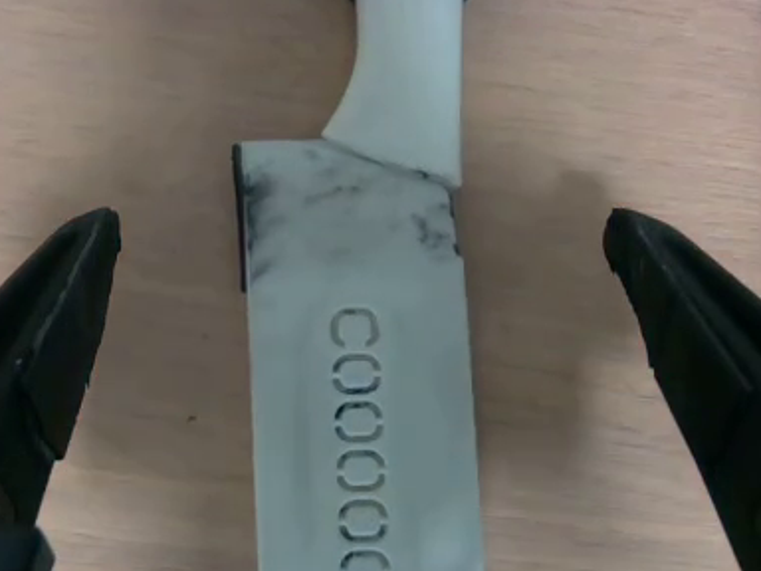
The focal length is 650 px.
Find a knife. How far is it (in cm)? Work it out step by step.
Location: (363, 407)
Endpoints: (241, 236), (457, 234)
Apparent span = √((457 − 241)² + (236 − 234)²) = 216 px
Real span ≈ 4.5 cm
Depth = focal length × real span / apparent span = 650 × 4.5 / 216 = 13.5 cm
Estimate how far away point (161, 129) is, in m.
0.15
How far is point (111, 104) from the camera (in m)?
0.15
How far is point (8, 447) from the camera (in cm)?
8.4
